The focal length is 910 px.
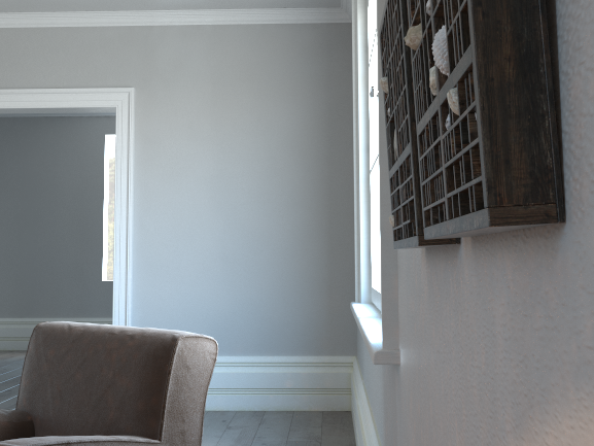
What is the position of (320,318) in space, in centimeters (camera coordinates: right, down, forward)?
(16, 64, 625)

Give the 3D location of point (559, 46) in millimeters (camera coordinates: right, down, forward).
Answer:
(200, -134, 688)

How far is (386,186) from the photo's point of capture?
2.41m

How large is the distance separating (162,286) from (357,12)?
245 cm

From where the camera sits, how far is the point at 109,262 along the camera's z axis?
12.7 m

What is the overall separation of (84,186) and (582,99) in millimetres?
10136

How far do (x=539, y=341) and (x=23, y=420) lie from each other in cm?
257

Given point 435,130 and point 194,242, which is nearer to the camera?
point 435,130

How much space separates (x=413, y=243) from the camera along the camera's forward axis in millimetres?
1300

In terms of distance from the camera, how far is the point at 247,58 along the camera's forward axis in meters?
6.34

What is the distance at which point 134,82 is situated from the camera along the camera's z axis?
20.9ft

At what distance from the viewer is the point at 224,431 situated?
549cm

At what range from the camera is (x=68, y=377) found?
9.68 ft

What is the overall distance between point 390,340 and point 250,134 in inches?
160

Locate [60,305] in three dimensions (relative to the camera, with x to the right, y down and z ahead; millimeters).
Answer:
(-2672, 924, 10380)

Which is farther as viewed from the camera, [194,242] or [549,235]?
[194,242]

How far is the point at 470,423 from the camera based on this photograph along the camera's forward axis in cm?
117

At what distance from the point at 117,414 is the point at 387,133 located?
147 cm

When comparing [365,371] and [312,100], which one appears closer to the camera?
[365,371]

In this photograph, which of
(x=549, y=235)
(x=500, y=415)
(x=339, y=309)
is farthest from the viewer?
(x=339, y=309)

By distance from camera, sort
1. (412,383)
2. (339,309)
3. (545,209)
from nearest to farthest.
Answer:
(545,209)
(412,383)
(339,309)

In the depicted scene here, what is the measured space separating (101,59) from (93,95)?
0.87ft

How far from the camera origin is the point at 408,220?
1.36m
